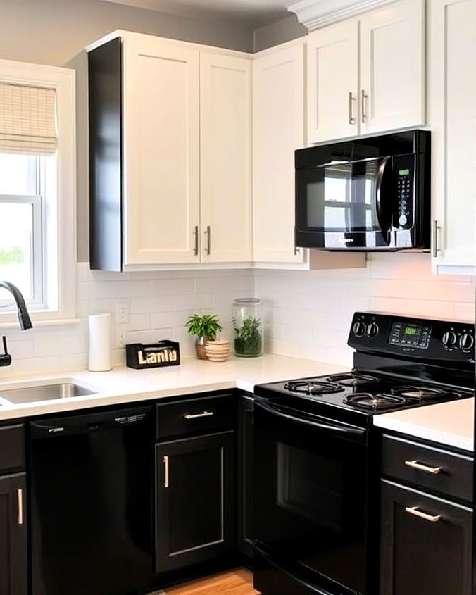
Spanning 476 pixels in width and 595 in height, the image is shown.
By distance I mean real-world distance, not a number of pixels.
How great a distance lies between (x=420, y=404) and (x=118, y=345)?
1.51m

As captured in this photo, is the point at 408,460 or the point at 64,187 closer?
the point at 408,460

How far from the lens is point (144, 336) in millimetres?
3709

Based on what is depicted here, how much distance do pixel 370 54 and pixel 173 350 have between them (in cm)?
158

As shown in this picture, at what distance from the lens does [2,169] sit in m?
3.36

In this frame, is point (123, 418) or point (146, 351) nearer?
point (123, 418)

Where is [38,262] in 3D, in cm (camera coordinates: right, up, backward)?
(-90, 16, -347)

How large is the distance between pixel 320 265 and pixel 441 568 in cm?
147

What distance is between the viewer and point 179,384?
315 cm

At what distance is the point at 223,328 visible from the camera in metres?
3.98

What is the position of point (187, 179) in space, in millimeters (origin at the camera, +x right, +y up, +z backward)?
(-226, 531, -3445)

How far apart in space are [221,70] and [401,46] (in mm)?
952

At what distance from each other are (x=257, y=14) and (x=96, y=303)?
1612 mm

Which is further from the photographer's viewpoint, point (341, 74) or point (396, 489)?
point (341, 74)

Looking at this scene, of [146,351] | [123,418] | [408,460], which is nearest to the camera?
[408,460]

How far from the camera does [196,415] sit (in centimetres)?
317

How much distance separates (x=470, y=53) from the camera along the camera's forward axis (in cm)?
264

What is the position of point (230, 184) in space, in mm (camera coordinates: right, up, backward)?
(-35, 529, -3603)

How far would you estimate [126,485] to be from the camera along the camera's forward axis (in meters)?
3.02

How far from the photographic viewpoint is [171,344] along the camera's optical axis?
11.9 ft

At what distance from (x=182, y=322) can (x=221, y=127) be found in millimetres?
975

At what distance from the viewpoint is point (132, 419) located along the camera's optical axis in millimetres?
3003

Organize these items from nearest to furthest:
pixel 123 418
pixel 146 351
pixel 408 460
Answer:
pixel 408 460
pixel 123 418
pixel 146 351
